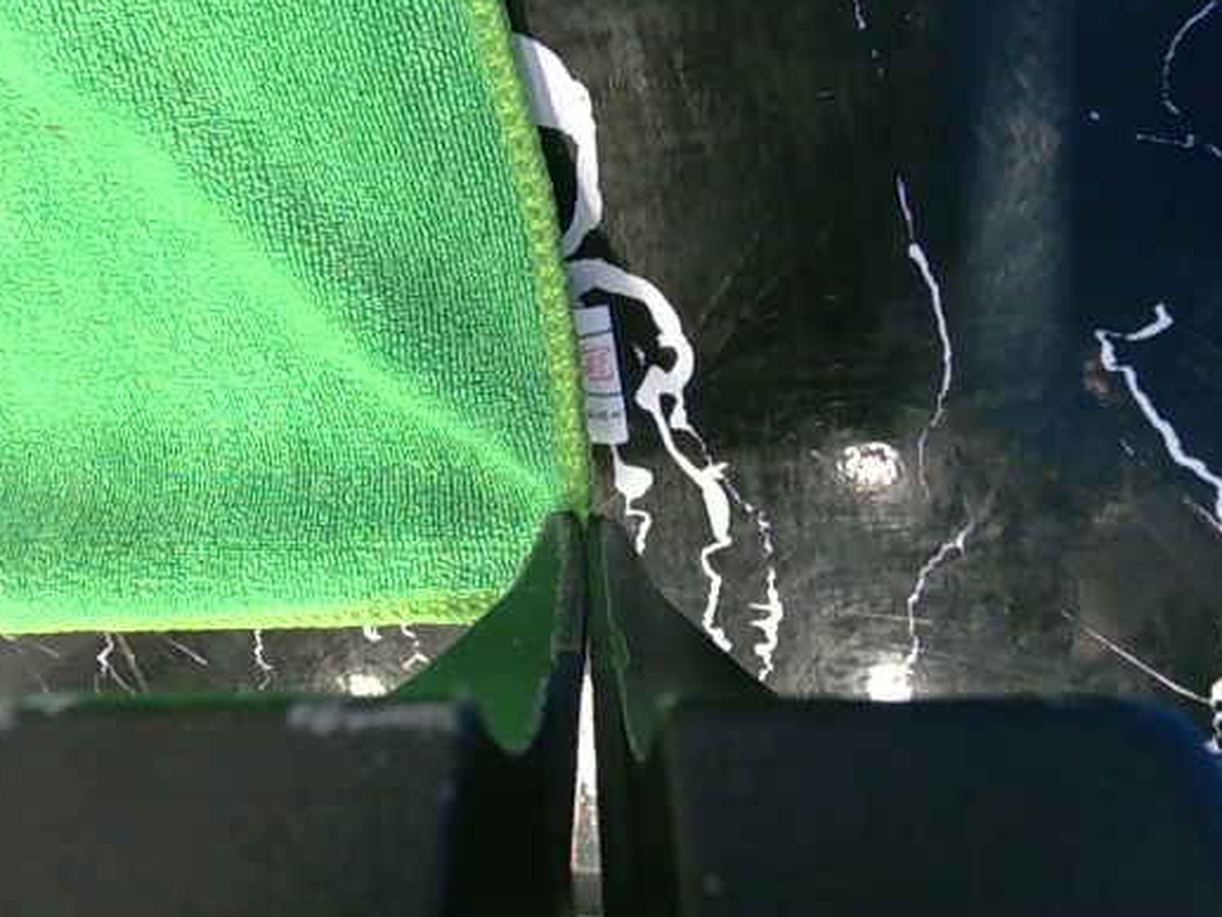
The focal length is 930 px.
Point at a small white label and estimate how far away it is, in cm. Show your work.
Pixel: (596, 369)
Opposite edges: (590, 307), (610, 445)
Size in pixels = √((610 − 590)² + (445 − 307)²) = 139 px
Real size ≈ 2.5 cm
Depth = focal length × real size / size in pixels = 930 × 2.5 / 139 = 16.7 cm
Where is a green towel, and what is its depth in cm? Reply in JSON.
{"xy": [164, 220], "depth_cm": 15.8}
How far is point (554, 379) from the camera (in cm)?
15.5
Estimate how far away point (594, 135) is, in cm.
14.4
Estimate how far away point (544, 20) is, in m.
0.14
